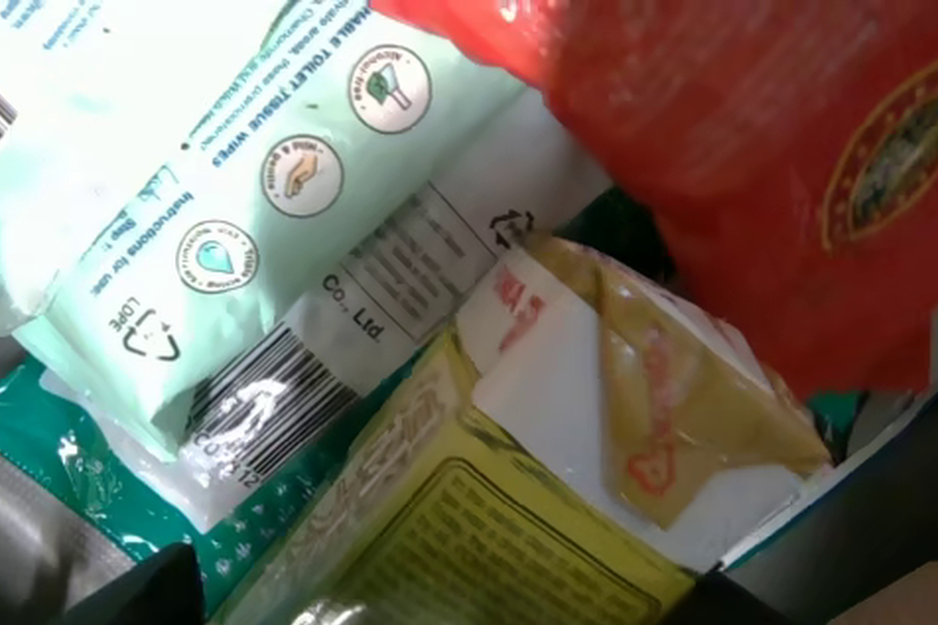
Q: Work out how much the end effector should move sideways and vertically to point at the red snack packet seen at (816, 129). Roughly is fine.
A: Correction is 0.05 m to the right and 0.06 m up.
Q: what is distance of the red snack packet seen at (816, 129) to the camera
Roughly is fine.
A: Around 0.08 m.
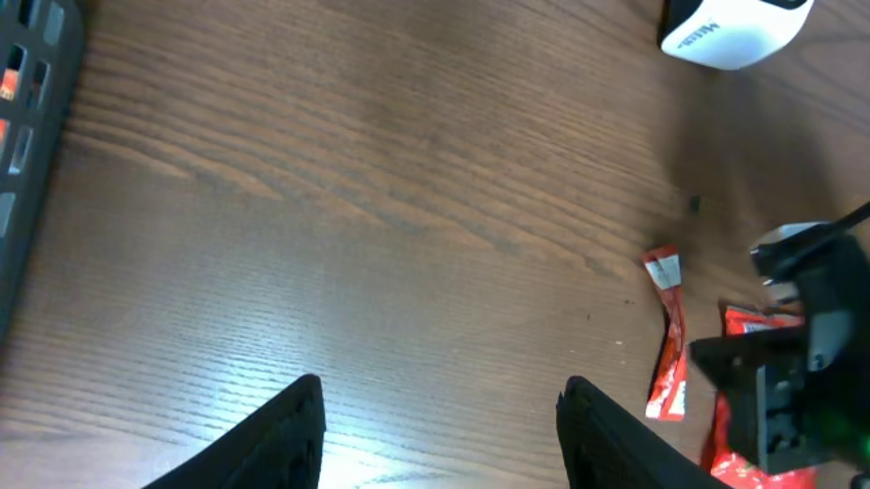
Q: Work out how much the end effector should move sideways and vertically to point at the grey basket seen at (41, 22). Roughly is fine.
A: Correction is 0.20 m to the left and 0.08 m up.
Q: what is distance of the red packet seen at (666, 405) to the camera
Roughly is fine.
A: Around 0.39 m.
